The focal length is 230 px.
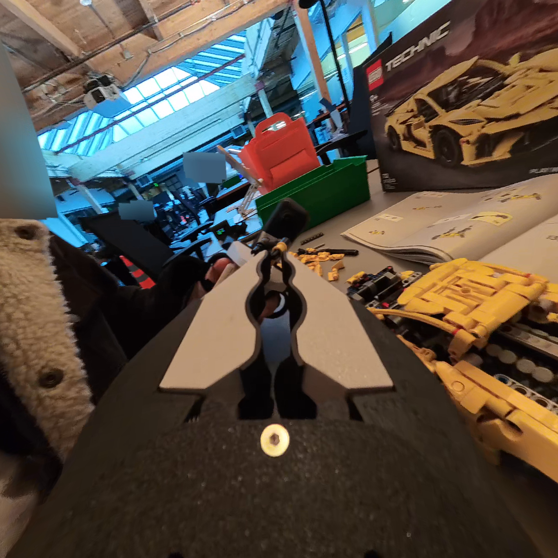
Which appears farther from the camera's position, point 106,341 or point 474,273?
point 106,341

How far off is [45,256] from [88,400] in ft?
0.46

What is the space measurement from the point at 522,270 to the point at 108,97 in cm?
532.5

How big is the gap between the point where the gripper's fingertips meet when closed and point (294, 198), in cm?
44.2

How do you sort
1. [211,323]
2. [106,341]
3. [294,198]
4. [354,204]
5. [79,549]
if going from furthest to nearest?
[354,204] → [294,198] → [106,341] → [211,323] → [79,549]

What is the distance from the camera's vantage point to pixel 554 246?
20.9cm

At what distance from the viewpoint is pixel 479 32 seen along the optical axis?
311 millimetres

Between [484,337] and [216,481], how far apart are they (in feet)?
0.53

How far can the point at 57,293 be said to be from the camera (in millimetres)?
219

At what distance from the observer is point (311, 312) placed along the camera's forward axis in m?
0.09

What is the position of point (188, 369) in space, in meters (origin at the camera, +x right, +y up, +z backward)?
(-0.026, -0.026, -0.068)

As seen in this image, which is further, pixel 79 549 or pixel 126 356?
pixel 126 356

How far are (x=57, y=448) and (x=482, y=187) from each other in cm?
64.0

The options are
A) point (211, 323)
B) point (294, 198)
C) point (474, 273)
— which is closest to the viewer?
point (211, 323)

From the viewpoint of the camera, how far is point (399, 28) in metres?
4.07

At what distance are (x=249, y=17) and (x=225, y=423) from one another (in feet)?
19.73

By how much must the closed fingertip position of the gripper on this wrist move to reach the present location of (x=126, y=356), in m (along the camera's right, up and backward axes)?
(-0.204, -0.119, -0.162)

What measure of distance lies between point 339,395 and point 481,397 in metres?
0.11

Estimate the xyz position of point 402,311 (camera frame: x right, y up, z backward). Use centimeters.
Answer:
(9.2, -2.4, -17.4)

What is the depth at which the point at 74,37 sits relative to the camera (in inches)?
131.01

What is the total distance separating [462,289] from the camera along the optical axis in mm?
162

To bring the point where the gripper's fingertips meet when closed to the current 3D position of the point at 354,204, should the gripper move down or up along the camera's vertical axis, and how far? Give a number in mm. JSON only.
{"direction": "up", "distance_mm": 174}

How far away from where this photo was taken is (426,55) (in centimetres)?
37.5

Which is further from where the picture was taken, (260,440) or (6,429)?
(6,429)

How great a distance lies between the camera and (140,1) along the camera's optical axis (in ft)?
10.08

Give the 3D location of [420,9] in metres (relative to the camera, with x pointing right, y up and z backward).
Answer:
(2.218, 4.223, -3.672)

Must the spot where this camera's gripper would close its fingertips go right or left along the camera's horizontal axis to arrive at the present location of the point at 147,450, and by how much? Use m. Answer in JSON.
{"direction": "left", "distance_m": 0.026}
